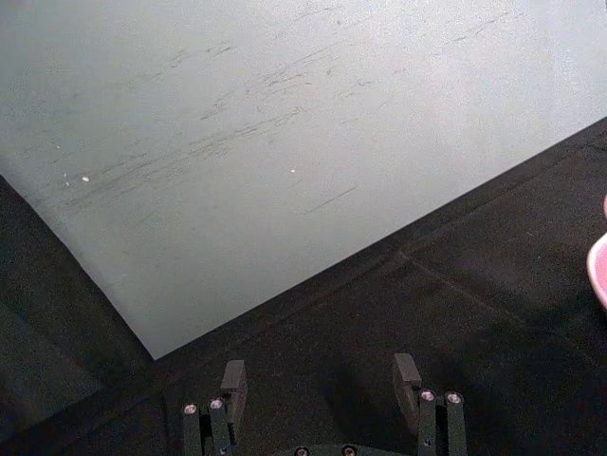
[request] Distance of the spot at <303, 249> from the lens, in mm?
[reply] About 777mm.
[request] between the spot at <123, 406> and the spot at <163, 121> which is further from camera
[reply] The farther one is the spot at <163, 121>.
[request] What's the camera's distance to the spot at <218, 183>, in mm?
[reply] Somewhere near 677mm.
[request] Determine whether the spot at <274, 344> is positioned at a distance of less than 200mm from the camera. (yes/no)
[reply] no
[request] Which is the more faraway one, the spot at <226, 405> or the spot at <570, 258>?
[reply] The spot at <570, 258> is more distant.
